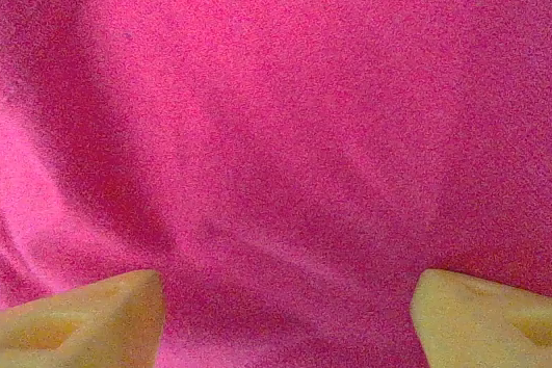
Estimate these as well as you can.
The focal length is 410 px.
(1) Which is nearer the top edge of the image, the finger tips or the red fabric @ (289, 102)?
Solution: the red fabric @ (289, 102)
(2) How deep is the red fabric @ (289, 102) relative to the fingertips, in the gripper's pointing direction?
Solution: 13 millimetres
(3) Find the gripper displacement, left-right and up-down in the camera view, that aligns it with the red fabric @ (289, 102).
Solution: 1 millimetre left, 41 millimetres up
